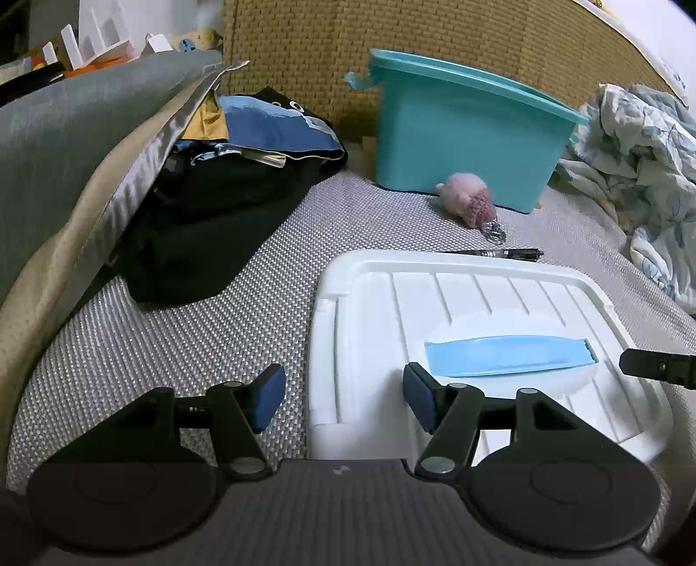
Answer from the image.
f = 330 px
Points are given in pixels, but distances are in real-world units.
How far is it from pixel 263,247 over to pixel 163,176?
Somewhere around 11.6 cm.

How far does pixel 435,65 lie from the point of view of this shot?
That's 36.6 cm.

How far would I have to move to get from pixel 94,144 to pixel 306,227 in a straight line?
Close to 20.7 cm.

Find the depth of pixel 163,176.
That's 24.3 cm.

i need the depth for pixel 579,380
Looks like 16.9 cm.

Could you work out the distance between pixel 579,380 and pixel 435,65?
Approximately 42.8 cm.

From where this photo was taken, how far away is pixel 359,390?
15.9 cm, roughly.

